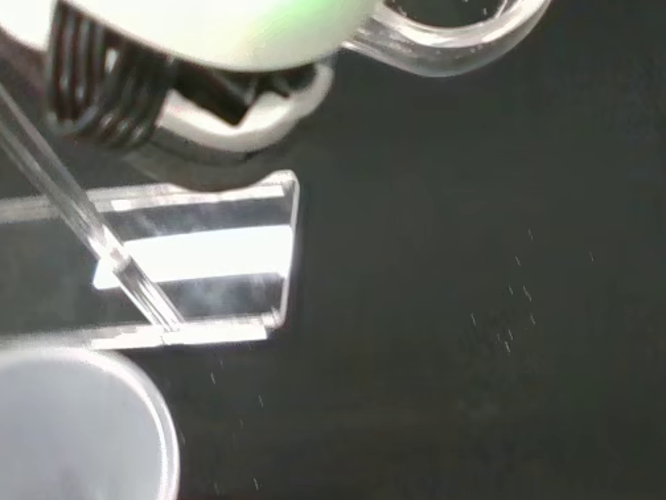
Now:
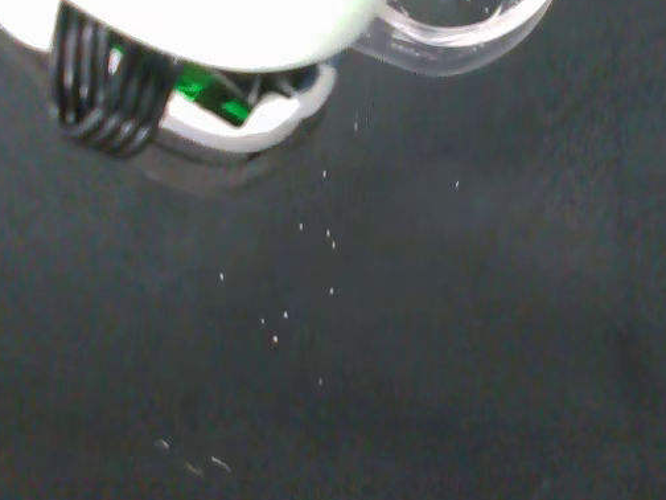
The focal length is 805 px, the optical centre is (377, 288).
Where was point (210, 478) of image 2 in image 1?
[491, 419]
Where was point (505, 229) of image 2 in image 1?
[629, 280]
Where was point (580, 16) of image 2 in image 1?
[653, 166]
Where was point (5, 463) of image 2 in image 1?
[385, 423]
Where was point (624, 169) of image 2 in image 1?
out of view
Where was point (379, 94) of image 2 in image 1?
[547, 222]
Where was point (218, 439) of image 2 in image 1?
[492, 401]
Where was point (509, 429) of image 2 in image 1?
[648, 378]
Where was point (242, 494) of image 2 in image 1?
[509, 425]
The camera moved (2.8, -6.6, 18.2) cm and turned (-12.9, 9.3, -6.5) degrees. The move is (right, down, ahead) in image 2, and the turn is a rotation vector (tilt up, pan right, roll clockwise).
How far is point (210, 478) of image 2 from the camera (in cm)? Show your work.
In image 1: (491, 419)
Lens distortion: small
Corrected for the turn = (491, 419) rotated by (12.9, -9.3, 6.5) degrees = (354, 241)
Parallax in y = 241 − 478 = -237 px
Pixels from centre = 241 − 288 = -47 px
Depth = (focal length × move down − pixels from centre × move ahead) / parallax = (805 × (-6.6) − (-47) × 18.2) / (-237) = (-5313 − (-855.4)) / (-237) = -4457.6 / (-237) = 18.8 cm
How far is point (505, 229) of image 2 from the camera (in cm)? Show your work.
In image 1: (629, 280)
Lens distortion: small
Corrected for the turn = (629, 280) rotated by (12.9, -9.3, 6.5) degrees = (505, 120)
Parallax in y = 120 − 229 = -109 px
Pixels from centre = 120 − 288 = -168 px
Depth = (focal length × move down − pixels from centre × move ahead) / parallax = (805 × (-6.6) − (-168) × 18.2) / (-109) = (-5313 − (-3057.6)) / (-109) = -2255.4 / (-109) = 20.7 cm
